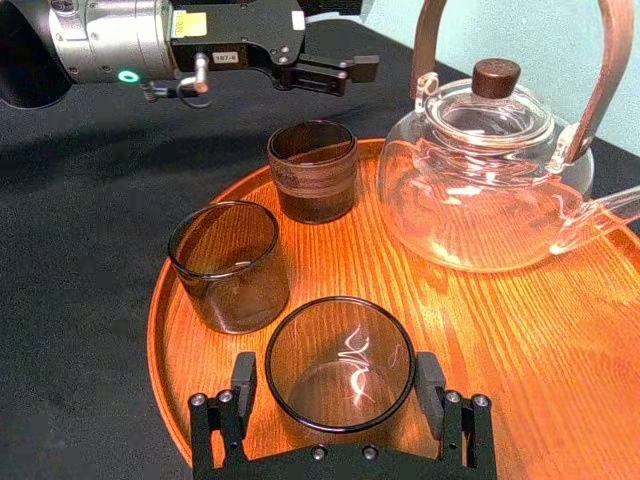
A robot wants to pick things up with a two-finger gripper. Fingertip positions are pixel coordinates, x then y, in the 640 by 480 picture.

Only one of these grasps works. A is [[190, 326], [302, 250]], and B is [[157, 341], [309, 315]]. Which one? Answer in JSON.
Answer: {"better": "A", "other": "slips"}

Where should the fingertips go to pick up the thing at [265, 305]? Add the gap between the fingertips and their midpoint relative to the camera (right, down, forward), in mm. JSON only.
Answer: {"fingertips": [[166, 292], [299, 246]], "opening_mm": 88, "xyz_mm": [-56, 14, 254]}

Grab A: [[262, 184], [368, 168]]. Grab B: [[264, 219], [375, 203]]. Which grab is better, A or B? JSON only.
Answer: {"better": "A", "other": "slips"}

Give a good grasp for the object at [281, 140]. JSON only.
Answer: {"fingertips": [[261, 179], [368, 167]]}

